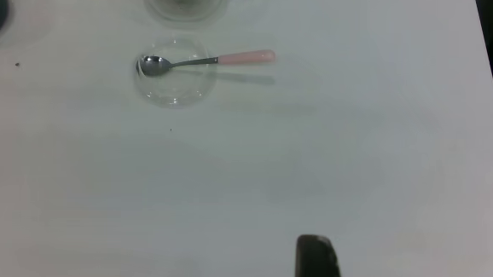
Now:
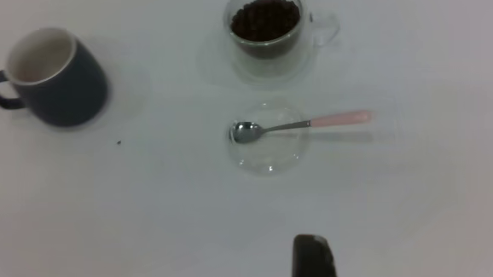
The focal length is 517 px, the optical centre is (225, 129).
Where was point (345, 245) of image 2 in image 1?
[240, 174]
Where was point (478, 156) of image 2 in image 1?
[365, 103]
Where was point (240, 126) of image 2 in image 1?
[149, 59]
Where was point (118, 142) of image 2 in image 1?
[17, 64]
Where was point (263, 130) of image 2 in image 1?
[171, 65]
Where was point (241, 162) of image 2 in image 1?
[149, 94]
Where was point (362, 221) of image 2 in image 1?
[257, 153]
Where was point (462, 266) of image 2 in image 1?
[343, 196]
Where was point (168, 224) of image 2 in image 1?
[65, 148]
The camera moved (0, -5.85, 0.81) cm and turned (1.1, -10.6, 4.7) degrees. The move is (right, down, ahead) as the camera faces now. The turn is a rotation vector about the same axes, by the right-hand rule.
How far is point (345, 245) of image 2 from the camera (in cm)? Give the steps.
Same point in image 1: (240, 174)
Lens distortion: small
Without the rotation = (240, 174) rotated by (-1.1, 10.6, -4.7) degrees = (342, 180)
Disparity in y = 180 - 245 = -65 px
Pixels from centre = 180 - 129 = 51 px
Depth = (focal length · move down - pixels from centre · move ahead) / disparity = (517 · (-5.85) - 51 · 0.81) / (-65) = (-3024.45 - 41.31) / (-65) = -3065.76 / (-65) = 47.2 cm
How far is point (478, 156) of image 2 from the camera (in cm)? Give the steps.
Same point in image 1: (365, 103)
Lens distortion: small
Without the rotation = (365, 103) rotated by (-1.1, 10.6, -4.7) degrees = (472, 95)
Disparity in y = 95 - 156 = -61 px
Pixels from centre = 95 - 129 = -34 px
Depth = (focal length · move down - pixels from centre · move ahead) / disparity = (517 · (-5.85) - (-34) · 0.81) / (-61) = (-3024.45 - (-27.54)) / (-61) = -2996.91 / (-61) = 49.1 cm
